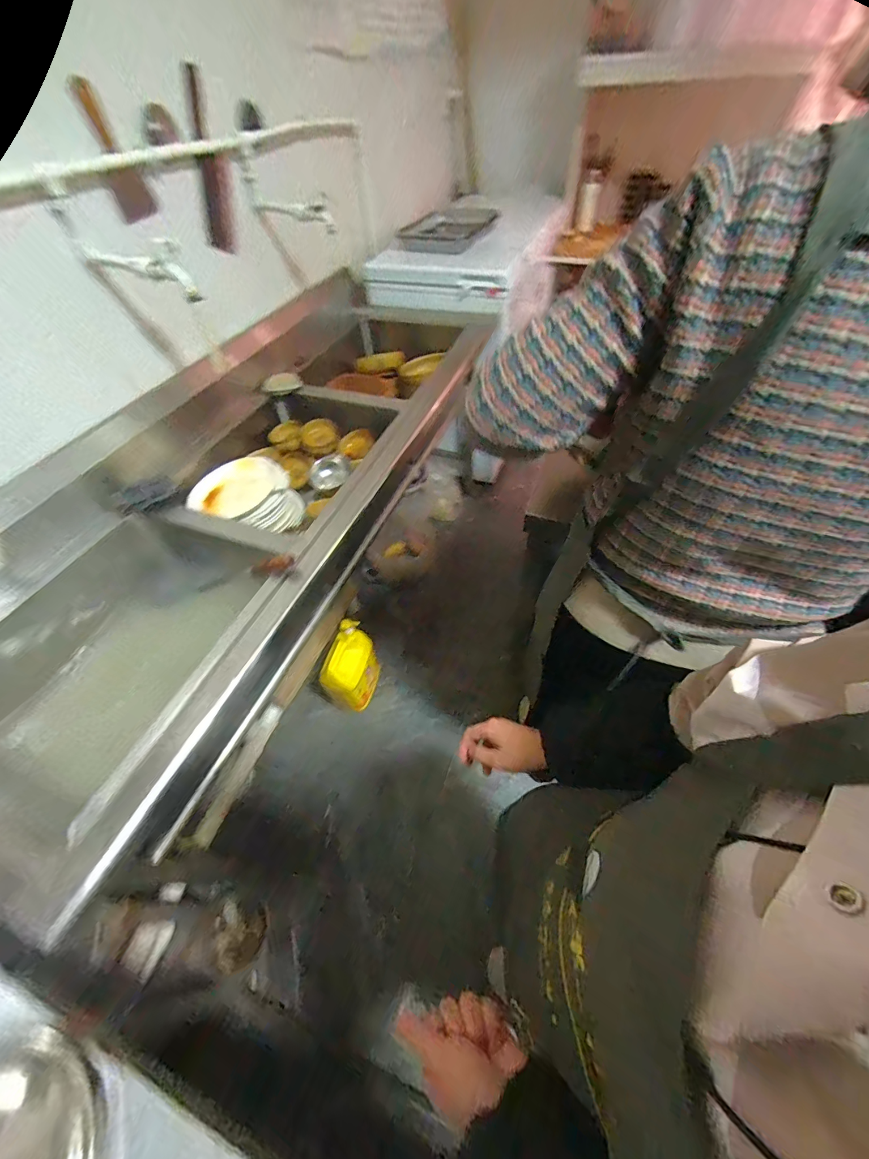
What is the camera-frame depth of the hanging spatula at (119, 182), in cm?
80.6
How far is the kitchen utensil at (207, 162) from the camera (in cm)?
96.5
